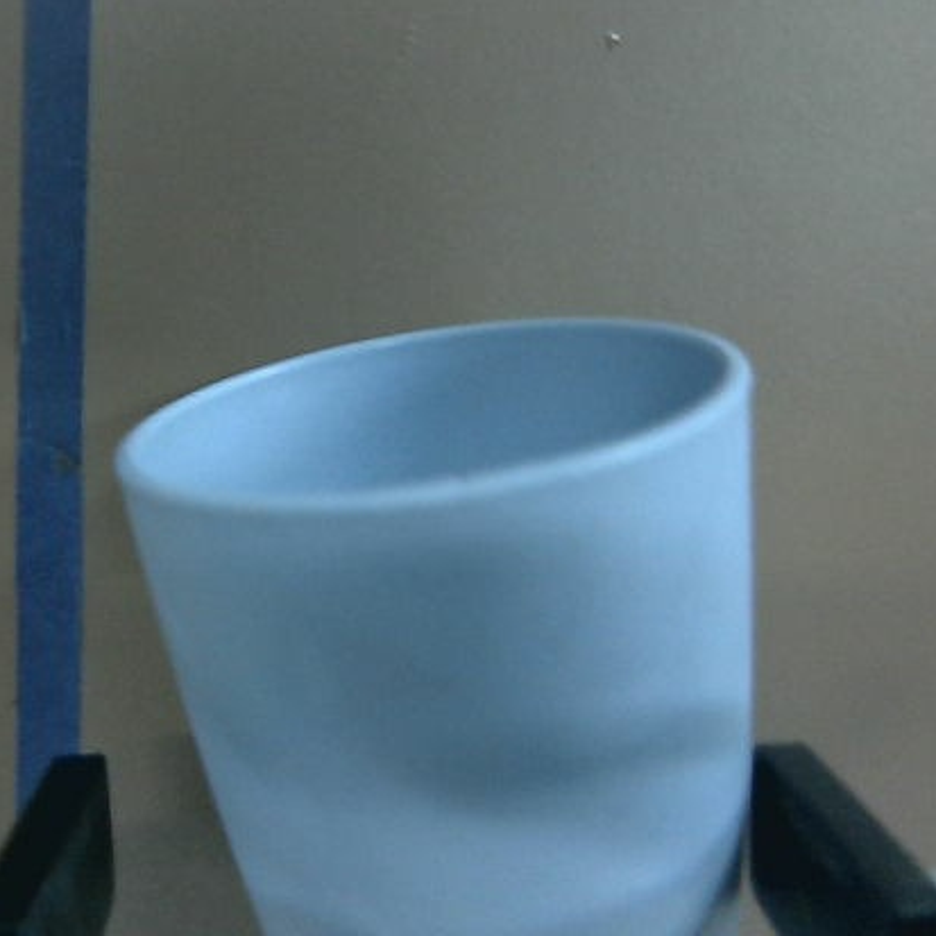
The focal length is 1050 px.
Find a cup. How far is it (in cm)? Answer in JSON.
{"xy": [447, 556], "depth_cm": 13.7}
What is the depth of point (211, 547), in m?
0.146
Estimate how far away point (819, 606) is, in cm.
19.9
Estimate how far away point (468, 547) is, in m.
0.137
